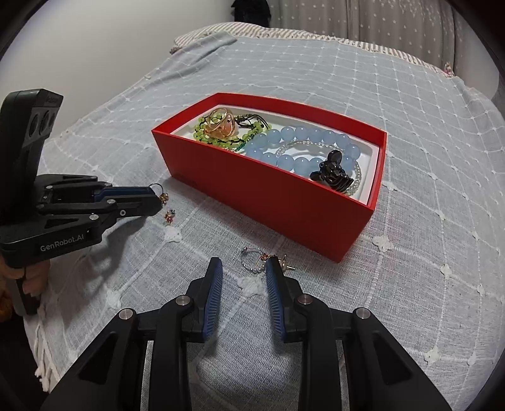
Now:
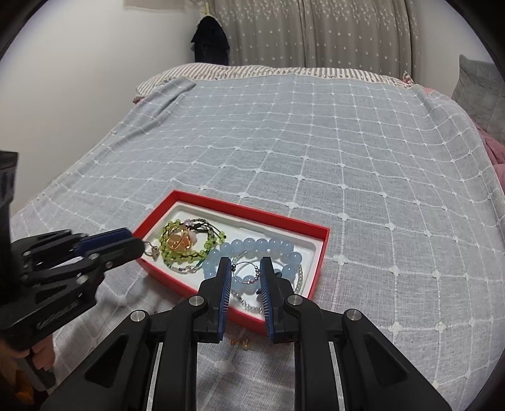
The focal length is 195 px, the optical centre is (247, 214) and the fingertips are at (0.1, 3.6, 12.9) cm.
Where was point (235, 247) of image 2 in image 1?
[285, 134]
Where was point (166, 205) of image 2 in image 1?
[205, 106]
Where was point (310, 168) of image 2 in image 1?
[353, 112]
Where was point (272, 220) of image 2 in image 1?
[326, 119]
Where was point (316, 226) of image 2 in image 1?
[373, 128]
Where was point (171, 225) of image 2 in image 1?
[210, 118]
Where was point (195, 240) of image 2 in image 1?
[237, 130]
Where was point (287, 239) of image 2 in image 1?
[343, 134]
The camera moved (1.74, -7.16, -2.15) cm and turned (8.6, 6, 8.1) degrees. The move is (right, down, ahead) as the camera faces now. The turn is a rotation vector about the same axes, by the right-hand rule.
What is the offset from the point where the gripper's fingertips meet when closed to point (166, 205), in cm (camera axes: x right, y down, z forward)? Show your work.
In image 1: (205, 106)
Lens distortion: too large to triangulate
Depth ≈ 21.4 cm
Right of the camera ≈ -9.5 cm
Down from the camera ≈ -1.0 cm
From the fingertips = (right, down, depth) - fingertips = (-9.5, -1.0, 21.4) - (0.1, 3.6, 12.9) = (-9.6, -4.6, 8.5) cm
Between the fingers? no
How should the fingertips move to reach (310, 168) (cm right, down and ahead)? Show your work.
In image 1: (353, 112)
Lens distortion: too large to triangulate
Depth ≈ 32.6 cm
Right of the camera ≈ 11.2 cm
Down from the camera ≈ -8.1 cm
From the fingertips = (right, down, depth) - fingertips = (11.2, -8.1, 32.6) - (0.1, 3.6, 12.9) = (11.1, -11.7, 19.7) cm
Between the fingers? no
